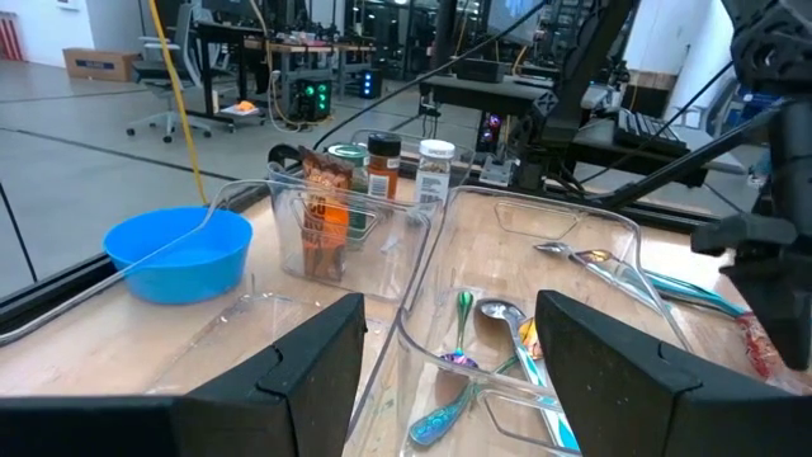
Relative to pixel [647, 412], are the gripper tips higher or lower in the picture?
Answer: higher
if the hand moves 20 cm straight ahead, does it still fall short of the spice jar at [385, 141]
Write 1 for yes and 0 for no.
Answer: 1
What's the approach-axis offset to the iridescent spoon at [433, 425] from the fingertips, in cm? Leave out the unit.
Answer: 11.1
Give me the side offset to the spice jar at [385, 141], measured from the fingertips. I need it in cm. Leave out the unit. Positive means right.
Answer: -4.2
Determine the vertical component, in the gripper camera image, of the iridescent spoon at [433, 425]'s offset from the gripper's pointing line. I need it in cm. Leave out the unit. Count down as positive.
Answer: +15.3
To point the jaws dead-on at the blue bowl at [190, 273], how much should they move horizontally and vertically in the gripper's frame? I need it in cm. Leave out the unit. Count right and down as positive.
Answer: (-19.1, +9.1)
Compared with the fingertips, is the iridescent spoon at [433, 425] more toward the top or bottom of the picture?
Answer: bottom
